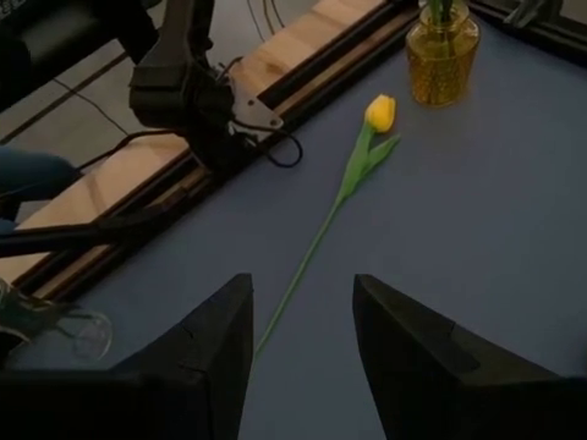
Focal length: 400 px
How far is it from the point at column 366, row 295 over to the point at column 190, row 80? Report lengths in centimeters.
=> Roughly 34.9cm.
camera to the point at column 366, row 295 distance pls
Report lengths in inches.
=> Roughly 3.7in.
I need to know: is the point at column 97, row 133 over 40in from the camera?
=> Yes.
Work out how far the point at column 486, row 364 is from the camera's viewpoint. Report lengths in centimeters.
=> Roughly 6.2cm.
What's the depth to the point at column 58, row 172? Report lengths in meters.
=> Roughly 1.164m.
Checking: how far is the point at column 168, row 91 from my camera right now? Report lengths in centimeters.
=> Roughly 38.2cm.
